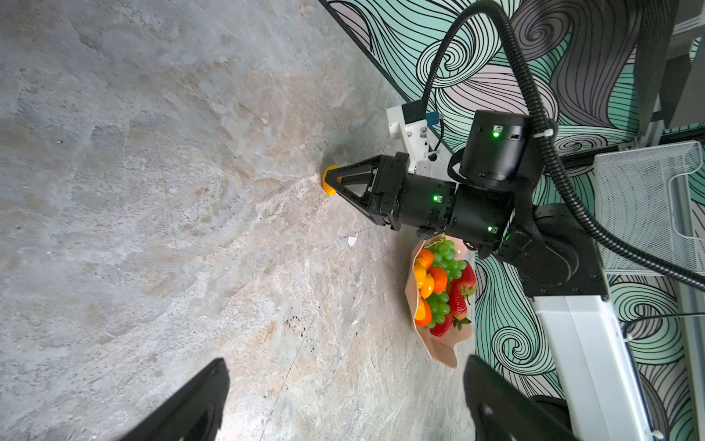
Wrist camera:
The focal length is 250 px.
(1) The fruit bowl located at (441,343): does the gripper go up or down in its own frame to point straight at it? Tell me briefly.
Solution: It's down.
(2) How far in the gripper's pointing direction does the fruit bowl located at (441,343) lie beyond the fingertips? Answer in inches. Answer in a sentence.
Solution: Counting only the direction the gripper points, the fruit bowl is ahead of the jaw tips by 9.9 inches.
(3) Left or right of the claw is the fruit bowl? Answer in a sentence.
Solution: To bring the tool in line with the fruit bowl, nudge it right.
